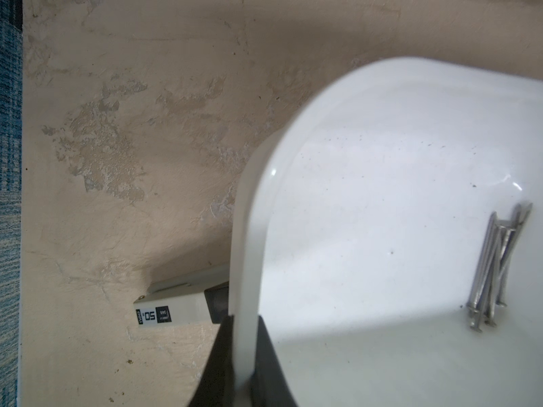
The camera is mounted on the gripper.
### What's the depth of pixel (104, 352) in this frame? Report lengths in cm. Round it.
Approximately 24 cm

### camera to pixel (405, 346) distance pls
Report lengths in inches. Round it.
Approximately 7 in

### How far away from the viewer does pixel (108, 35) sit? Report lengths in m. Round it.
Approximately 0.22 m

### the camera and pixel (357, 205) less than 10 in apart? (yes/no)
Yes

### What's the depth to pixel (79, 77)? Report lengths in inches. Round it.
Approximately 9 in

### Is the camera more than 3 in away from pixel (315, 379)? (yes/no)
Yes

